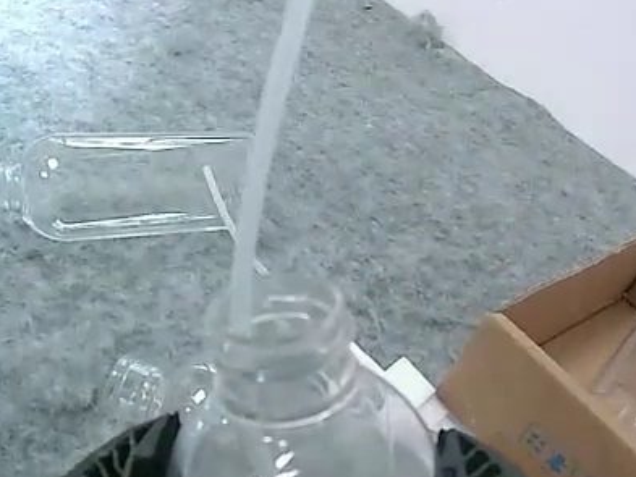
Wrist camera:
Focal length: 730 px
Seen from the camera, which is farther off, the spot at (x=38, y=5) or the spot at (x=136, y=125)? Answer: the spot at (x=38, y=5)
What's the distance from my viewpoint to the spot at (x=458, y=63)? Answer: 53.1 cm
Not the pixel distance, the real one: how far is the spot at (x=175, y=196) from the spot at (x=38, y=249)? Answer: 7.0 cm
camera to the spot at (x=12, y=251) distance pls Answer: 27.5 cm
